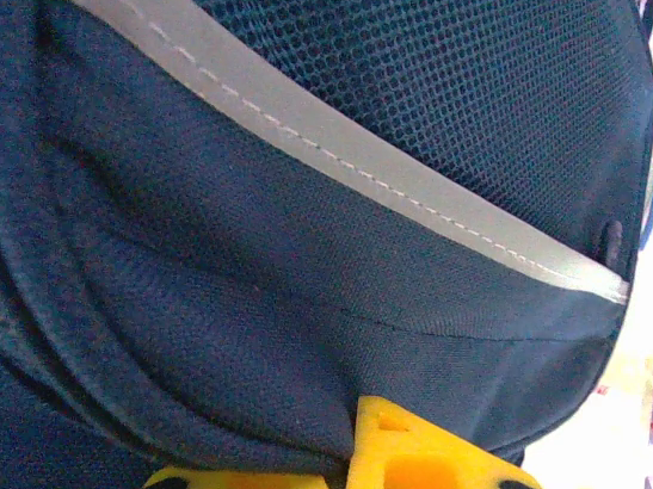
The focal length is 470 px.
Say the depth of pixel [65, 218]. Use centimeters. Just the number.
5.6
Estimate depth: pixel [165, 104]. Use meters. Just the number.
0.065
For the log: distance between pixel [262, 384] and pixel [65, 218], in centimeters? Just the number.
3.4
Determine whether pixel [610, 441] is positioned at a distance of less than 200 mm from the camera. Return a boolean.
False
